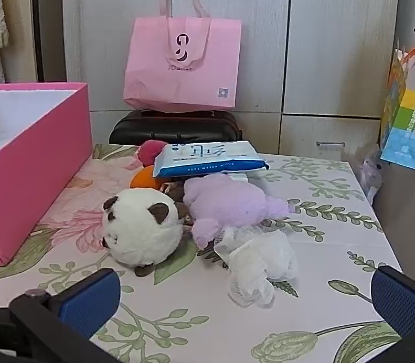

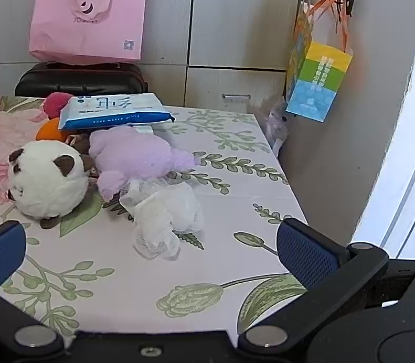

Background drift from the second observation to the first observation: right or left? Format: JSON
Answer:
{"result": "right"}
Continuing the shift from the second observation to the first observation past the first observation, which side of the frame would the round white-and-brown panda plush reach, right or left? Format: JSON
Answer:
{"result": "right"}
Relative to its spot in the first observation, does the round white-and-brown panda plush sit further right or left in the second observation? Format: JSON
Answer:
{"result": "left"}
